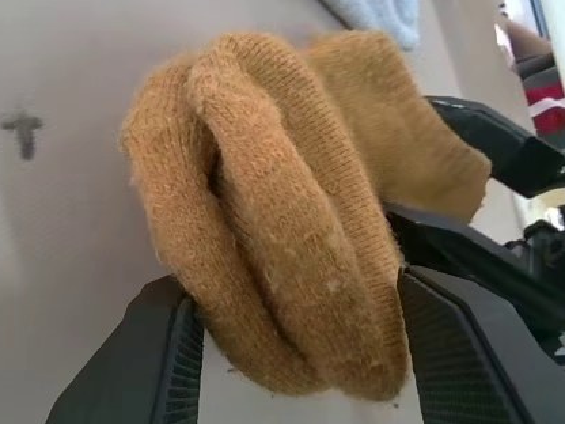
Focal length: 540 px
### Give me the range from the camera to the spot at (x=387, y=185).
The camera is separated from the spot at (x=387, y=185) by 7.4 in.

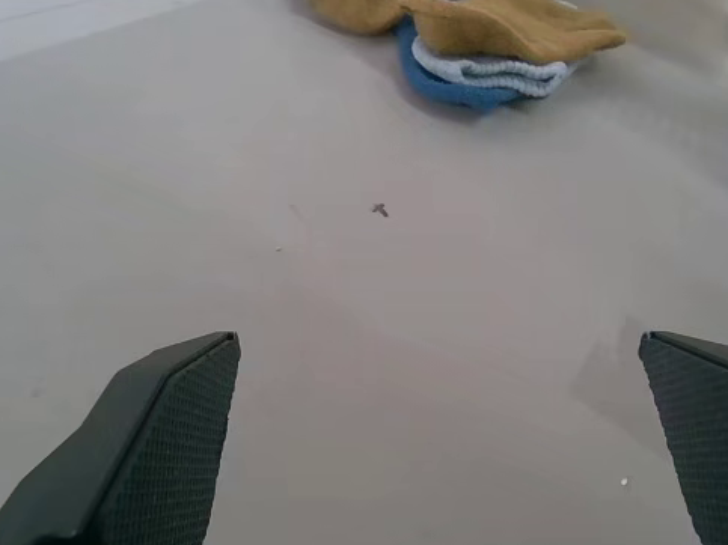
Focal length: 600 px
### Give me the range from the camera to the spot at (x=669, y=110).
The camera is separated from the spot at (x=669, y=110) by 15.0 in.

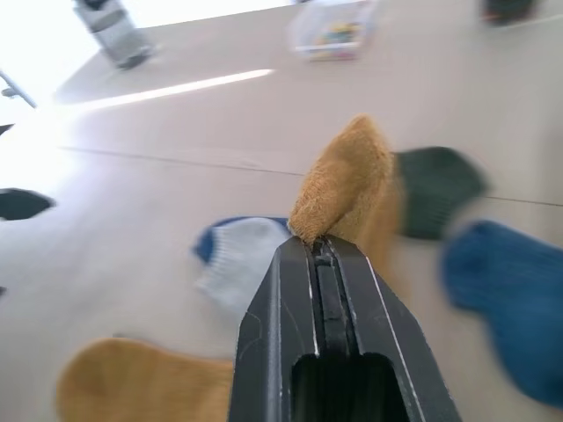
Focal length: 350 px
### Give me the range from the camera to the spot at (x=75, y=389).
The camera is separated from the spot at (x=75, y=389) by 10.5 in.

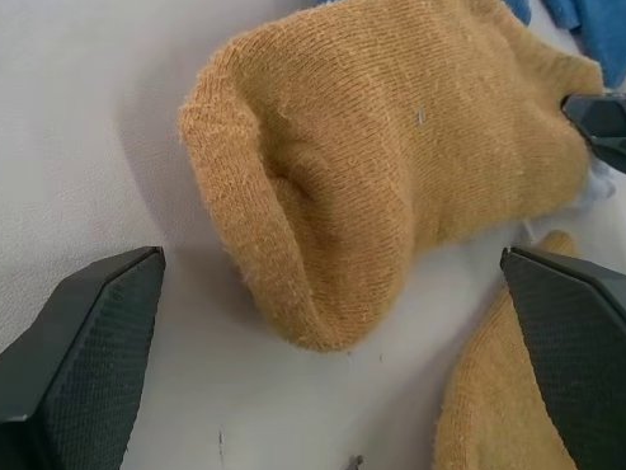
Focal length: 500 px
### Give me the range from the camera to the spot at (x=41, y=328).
The camera is separated from the spot at (x=41, y=328) by 2.6 in.

